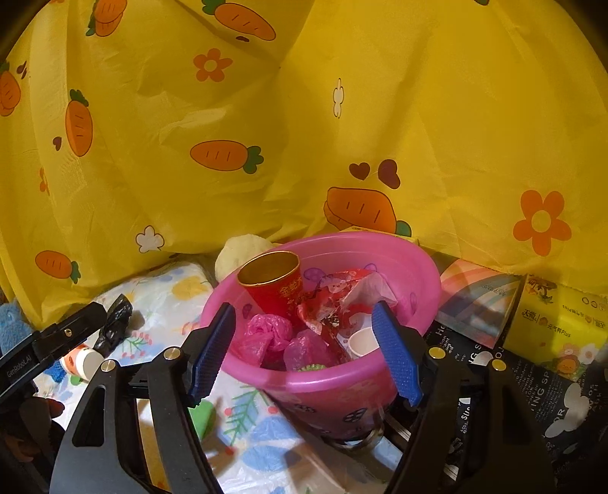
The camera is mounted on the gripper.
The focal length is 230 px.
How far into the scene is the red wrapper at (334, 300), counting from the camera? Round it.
approx. 30 cm
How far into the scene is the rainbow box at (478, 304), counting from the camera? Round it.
approx. 22 cm
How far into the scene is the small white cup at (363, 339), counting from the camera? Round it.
approx. 26 cm
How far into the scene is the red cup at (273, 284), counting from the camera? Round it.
approx. 25 cm
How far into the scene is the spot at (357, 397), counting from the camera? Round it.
approx. 17 cm
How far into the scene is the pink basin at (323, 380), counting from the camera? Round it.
approx. 13 cm
